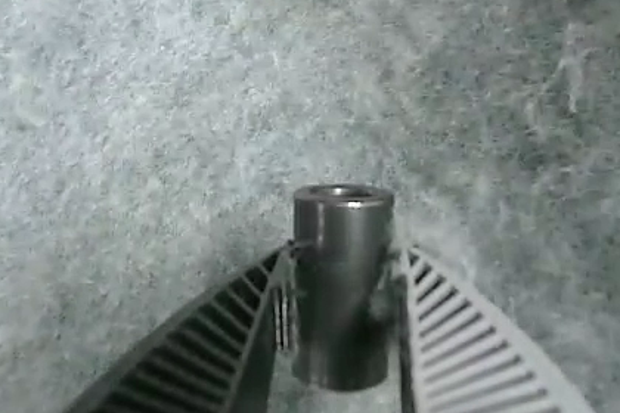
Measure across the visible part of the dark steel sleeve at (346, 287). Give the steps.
Actual size ~ 1.6 cm
Endpoints: (295, 287), (377, 287)
Size in the image = 377 - 295 = 82 px
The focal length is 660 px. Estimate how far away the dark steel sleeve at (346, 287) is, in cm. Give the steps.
Distance from the camera = focal length * actual size / size in the image = 660 * 1.6 / 82 = 12.9 cm
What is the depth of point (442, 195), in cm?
18.3
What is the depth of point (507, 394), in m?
0.09
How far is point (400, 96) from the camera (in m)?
0.20
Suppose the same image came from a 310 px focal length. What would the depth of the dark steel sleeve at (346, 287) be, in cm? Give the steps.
Distance from the camera = focal length * actual size / size in the image = 310 * 1.6 / 82 = 6.0 cm
